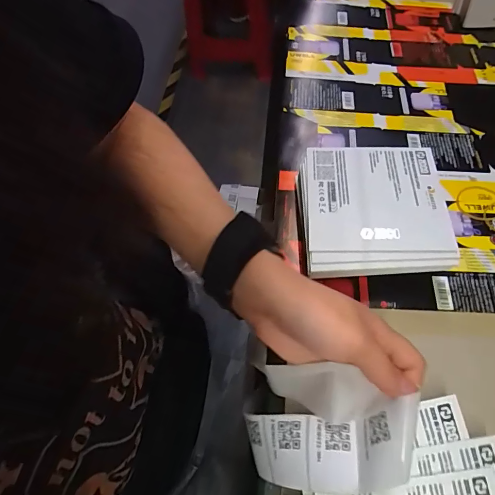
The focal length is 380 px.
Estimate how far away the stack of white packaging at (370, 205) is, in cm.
34.1
